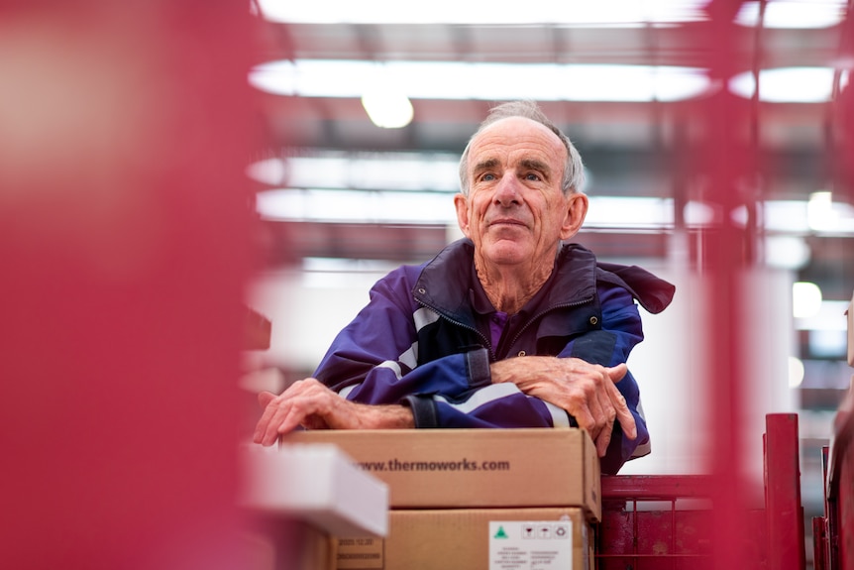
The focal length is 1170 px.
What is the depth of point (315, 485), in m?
0.998
